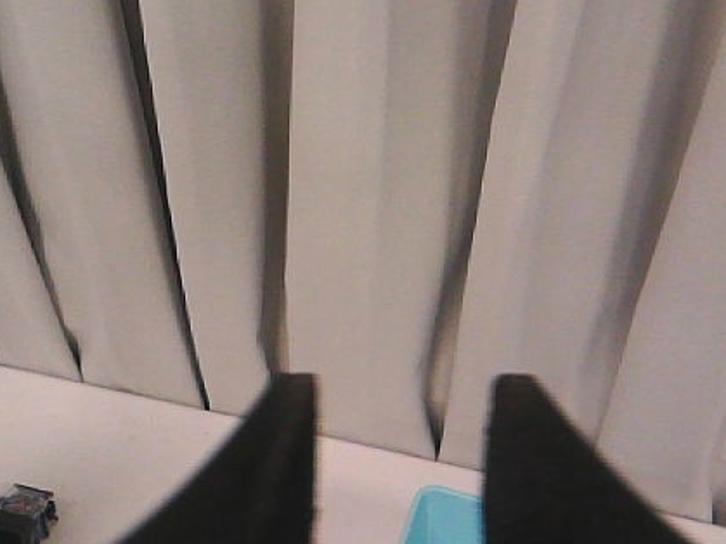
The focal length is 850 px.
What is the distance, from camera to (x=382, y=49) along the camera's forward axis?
0.477m

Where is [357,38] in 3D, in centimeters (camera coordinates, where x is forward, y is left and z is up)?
(47.4, 0.3, 13.1)

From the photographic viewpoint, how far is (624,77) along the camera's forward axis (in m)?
0.464

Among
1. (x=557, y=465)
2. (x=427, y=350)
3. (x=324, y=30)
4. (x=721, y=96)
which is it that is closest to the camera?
(x=557, y=465)

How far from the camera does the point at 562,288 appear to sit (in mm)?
561

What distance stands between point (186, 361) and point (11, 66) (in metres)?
0.270

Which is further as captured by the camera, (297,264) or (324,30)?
(297,264)

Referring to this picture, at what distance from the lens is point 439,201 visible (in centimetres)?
54.4

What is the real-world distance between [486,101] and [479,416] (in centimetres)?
25.8

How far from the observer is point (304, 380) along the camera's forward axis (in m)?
0.108

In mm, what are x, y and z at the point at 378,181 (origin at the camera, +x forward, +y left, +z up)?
(531, -10, 57)

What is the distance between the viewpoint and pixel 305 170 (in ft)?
1.786

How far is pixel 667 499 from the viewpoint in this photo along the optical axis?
0.656m

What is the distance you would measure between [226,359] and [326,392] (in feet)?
0.279

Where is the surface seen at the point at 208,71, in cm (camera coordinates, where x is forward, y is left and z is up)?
(51.7, 9.3, 12.1)

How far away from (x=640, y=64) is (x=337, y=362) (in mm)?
319

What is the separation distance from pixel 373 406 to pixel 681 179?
0.311 metres

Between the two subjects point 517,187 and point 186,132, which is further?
point 186,132

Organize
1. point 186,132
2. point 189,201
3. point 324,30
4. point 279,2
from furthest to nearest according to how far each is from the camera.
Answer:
point 189,201
point 186,132
point 279,2
point 324,30

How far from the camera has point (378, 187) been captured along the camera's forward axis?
53.5cm

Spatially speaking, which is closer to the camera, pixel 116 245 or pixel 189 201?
pixel 189 201

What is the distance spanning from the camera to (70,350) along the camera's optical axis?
77.8 cm

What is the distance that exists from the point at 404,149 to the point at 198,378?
325 millimetres
